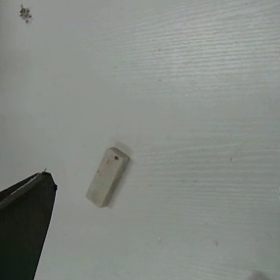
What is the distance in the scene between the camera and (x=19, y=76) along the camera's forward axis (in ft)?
1.375

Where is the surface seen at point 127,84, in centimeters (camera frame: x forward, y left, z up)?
(34.5, 1.1, 4.9)

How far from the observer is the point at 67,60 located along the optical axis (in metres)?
0.382

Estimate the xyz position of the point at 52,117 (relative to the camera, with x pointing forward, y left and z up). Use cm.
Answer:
(39.6, 8.8, 2.3)

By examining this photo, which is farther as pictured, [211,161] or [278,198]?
[211,161]

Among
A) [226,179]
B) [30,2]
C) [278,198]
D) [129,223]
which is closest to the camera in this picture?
[278,198]

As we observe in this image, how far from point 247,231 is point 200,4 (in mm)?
182

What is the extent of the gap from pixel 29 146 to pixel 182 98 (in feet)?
0.614

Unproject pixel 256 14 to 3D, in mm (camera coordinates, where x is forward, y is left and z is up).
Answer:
(280, -87, 94)

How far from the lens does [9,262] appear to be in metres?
0.114

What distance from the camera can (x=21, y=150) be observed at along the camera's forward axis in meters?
0.423

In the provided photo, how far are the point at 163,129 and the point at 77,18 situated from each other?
0.143m

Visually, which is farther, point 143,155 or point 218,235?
point 143,155

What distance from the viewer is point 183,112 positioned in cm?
31.6

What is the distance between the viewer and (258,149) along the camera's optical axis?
284 millimetres

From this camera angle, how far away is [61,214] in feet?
1.296

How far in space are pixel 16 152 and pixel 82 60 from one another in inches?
5.20

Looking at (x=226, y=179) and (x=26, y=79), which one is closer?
(x=226, y=179)

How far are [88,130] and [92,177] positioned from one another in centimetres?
4.5

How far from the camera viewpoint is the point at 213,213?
30.6cm

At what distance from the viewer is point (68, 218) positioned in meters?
0.390

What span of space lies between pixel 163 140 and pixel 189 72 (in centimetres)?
6.1

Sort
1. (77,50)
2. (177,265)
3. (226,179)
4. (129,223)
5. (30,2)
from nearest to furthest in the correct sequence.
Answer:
(226,179) → (177,265) → (129,223) → (77,50) → (30,2)
